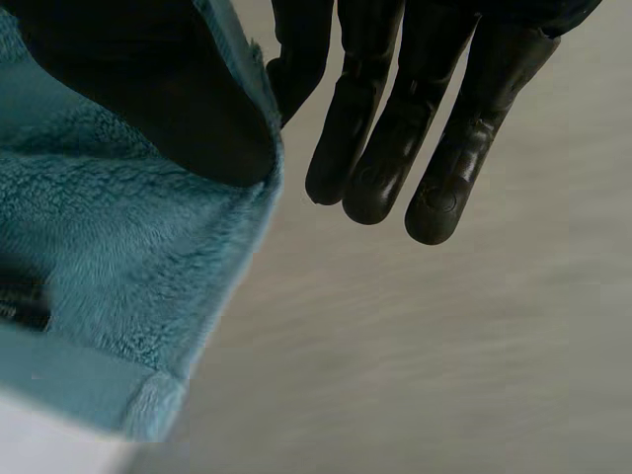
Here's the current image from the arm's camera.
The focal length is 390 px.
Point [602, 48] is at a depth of 20.0 inches.
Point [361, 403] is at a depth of 25.7 inches.
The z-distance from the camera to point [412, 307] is 24.0 inches.
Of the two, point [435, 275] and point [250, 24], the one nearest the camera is point [250, 24].
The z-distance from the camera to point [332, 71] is 20.5 inches.
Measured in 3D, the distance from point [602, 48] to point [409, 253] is 14.6 inches.
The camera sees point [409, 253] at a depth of 23.1 inches.
